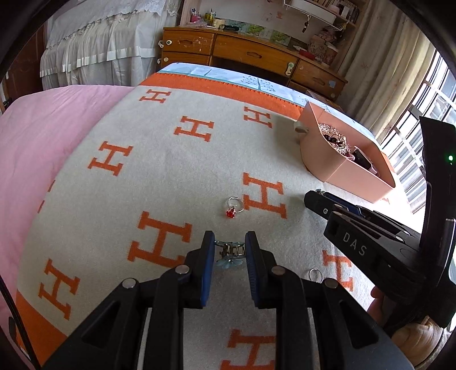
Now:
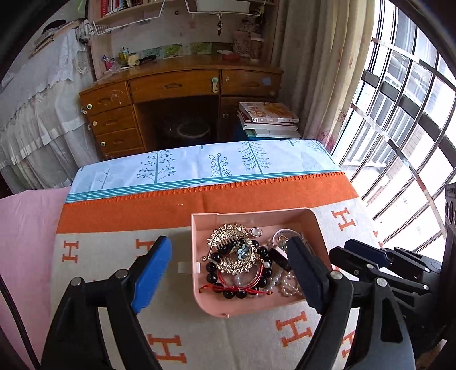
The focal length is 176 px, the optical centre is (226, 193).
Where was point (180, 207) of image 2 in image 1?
[283, 107]
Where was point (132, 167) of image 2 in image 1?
[235, 75]
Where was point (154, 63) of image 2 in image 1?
[237, 33]
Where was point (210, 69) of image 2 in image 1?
[291, 54]
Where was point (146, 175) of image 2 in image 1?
[249, 83]
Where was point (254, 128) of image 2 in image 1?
hidden
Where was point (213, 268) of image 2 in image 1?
hidden
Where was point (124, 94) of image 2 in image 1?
[207, 44]
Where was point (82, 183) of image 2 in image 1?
[180, 68]
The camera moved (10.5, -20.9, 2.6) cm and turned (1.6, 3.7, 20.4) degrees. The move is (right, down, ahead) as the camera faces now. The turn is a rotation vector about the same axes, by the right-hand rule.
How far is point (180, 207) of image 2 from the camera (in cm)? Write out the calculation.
Same point in image 1: (283, 107)
Lens distortion: too large to triangulate
Depth ≈ 28.4 cm
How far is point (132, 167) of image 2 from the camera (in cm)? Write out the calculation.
Same point in image 1: (235, 75)
Lens distortion: too large to triangulate
Depth ≈ 34.0 cm
